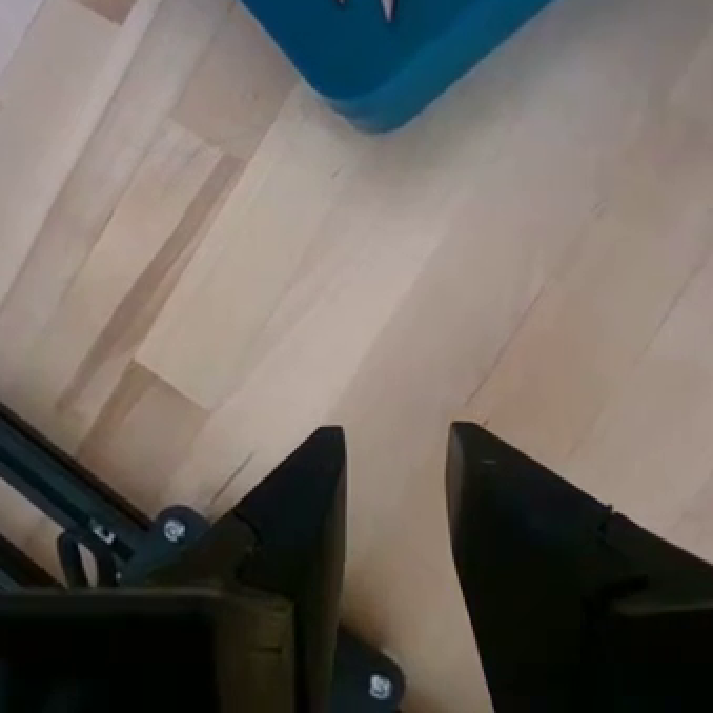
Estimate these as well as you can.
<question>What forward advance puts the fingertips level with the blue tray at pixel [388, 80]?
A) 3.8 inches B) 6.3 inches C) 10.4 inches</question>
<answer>B)</answer>
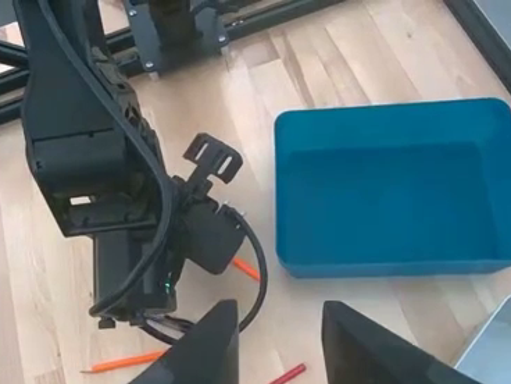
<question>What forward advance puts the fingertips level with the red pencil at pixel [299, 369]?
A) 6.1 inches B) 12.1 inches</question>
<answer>B)</answer>
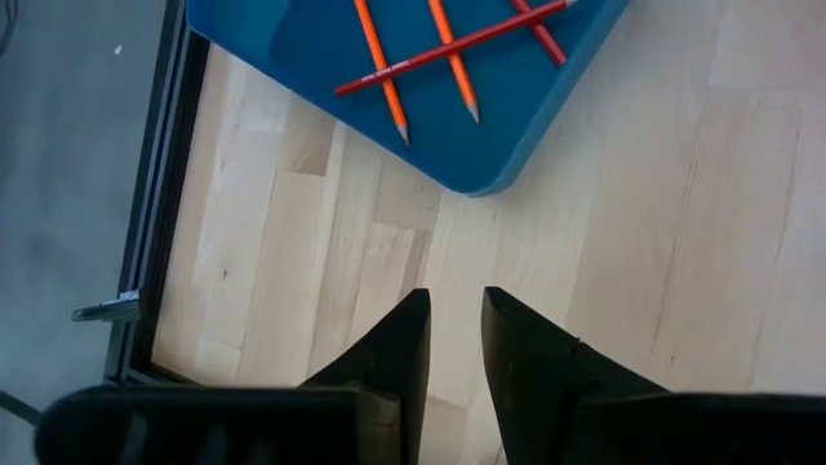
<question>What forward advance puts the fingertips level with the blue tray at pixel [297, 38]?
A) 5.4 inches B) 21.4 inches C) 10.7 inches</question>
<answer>C)</answer>
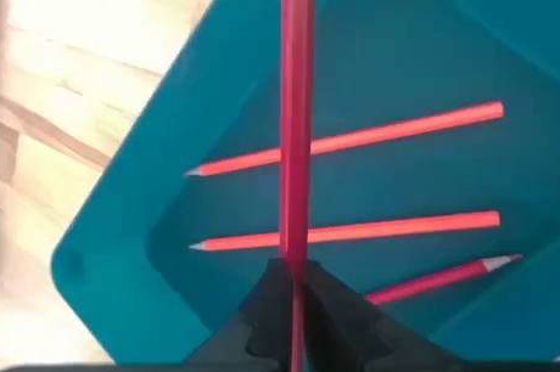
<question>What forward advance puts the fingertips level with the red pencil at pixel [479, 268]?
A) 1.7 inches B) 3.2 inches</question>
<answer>B)</answer>
